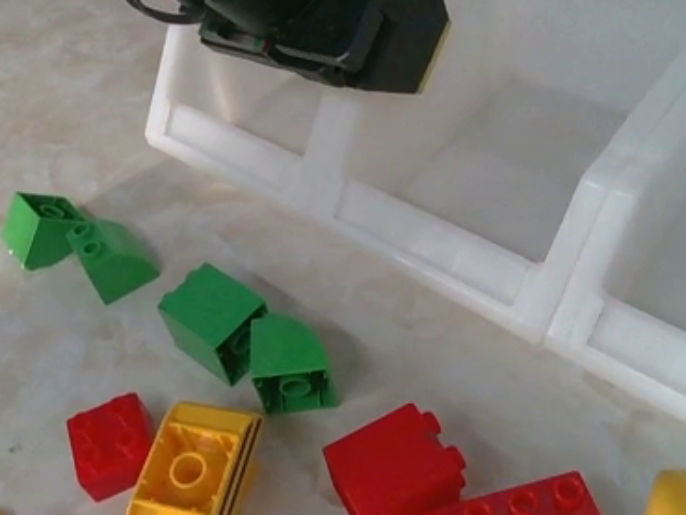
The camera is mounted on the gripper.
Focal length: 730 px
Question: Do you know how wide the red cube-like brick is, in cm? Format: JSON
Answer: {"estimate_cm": 4.2}

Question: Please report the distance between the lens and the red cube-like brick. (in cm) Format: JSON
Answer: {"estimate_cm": 25.4}

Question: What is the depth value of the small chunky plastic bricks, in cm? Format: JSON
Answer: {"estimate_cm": 25.9}

